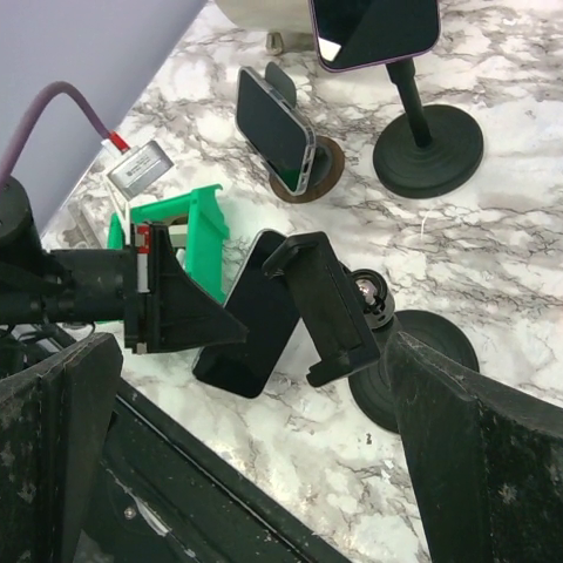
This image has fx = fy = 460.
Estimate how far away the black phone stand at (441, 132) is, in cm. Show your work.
Actual size ≈ 10.0 cm
Edges: (388, 124), (482, 139)
Apparent size = √((482 - 388)² + (139 - 124)²) = 95 px
Depth = focal length × actual size / apparent size = 460 × 10.0 / 95 = 48.4 cm
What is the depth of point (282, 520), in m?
0.413
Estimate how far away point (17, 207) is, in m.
0.272
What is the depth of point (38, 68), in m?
0.677
